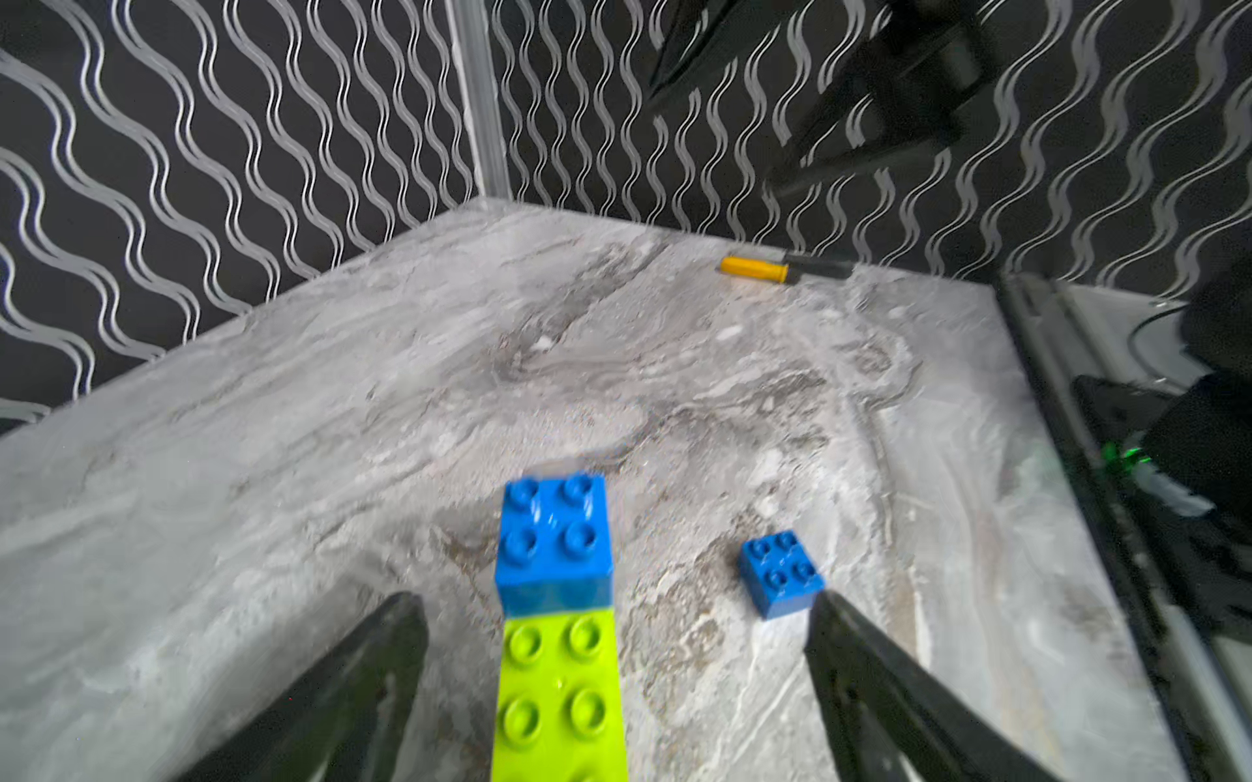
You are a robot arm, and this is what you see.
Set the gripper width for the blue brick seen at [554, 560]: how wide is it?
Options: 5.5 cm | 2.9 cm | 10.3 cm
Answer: 2.9 cm
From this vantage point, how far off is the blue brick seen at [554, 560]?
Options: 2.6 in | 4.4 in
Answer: 4.4 in
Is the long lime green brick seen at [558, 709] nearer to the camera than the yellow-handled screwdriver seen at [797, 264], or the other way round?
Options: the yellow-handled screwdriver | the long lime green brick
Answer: the long lime green brick
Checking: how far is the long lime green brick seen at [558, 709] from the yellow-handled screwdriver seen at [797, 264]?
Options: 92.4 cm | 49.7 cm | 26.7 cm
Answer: 49.7 cm
